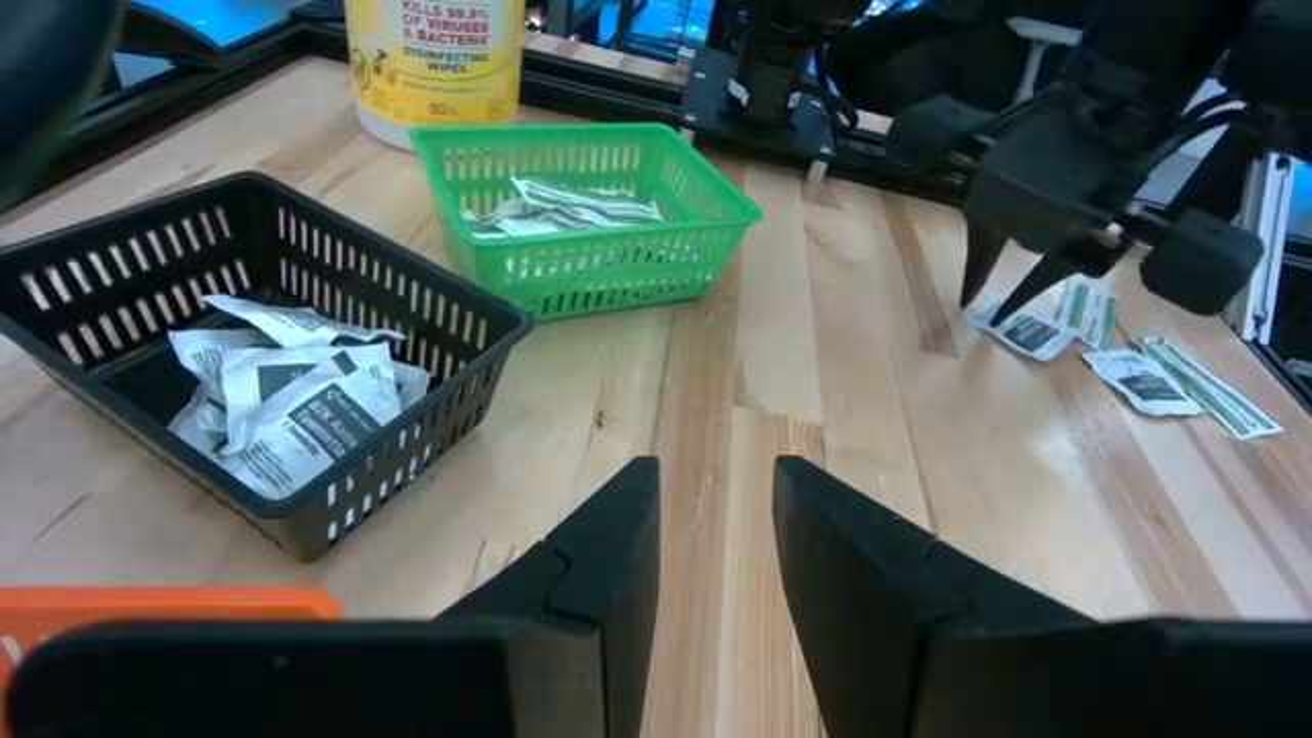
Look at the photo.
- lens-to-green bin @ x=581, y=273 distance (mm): 319
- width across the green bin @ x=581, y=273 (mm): 156
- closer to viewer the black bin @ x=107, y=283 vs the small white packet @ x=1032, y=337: black bin
